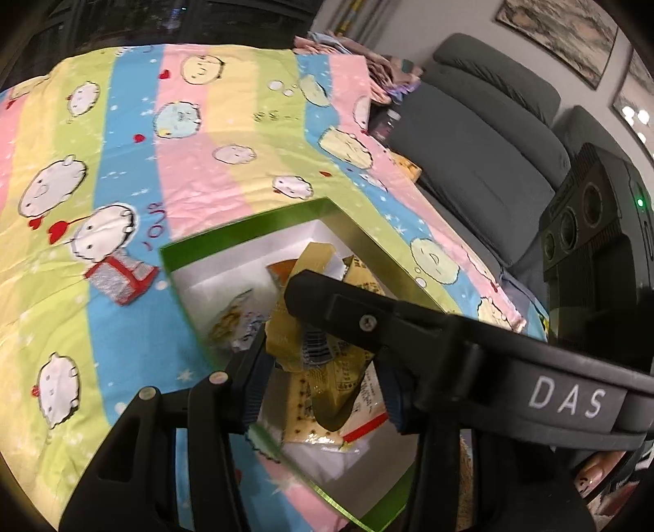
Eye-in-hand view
How far away from the viewer does the point at x=425, y=201 sit? Round it.
about 25 inches

I'd like the distance from the camera to the point at x=274, y=462. Round it.
about 6 inches

Need to know if the point at x=370, y=147 is further from the camera than the point at x=419, y=221. Answer yes or no.
yes

What's farther from the viewpoint: the point at x=456, y=307 or the point at x=318, y=429?
the point at x=456, y=307

the camera and the point at x=248, y=116 less than 31 inches apart? Answer yes or no.
yes

